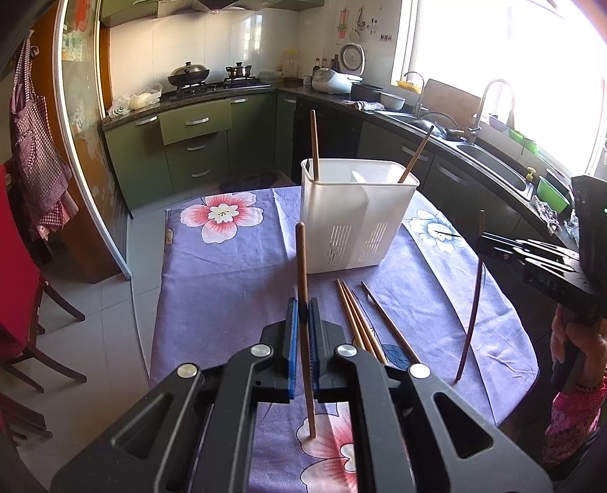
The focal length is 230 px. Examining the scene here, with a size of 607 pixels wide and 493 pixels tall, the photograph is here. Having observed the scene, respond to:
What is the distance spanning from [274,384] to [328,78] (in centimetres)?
158.2

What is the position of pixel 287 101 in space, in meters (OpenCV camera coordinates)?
(-0.098, -1.022, 1.389)

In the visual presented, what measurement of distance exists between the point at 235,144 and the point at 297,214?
142.6 cm

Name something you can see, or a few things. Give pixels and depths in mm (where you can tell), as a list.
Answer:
- counter (236, 273): 338 mm
- white utensil holder (356, 223): 284 mm
- dark brown chopstick (304, 288)

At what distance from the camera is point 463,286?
1.130 feet

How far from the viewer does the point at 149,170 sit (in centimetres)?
132.3

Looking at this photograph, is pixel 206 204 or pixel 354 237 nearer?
pixel 354 237

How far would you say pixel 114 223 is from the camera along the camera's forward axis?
42.13 inches

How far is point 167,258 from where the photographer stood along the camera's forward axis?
0.349 meters

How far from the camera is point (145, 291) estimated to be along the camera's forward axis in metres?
1.071

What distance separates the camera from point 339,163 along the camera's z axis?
0.284 m

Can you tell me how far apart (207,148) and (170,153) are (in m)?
0.272

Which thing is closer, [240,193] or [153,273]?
[240,193]

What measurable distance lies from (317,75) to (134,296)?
1.768 meters

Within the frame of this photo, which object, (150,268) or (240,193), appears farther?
(150,268)

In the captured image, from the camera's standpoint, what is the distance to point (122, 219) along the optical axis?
126.5cm

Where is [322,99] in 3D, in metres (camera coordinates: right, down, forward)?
(0.118, -0.831, 1.111)

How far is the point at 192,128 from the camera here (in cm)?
123.1
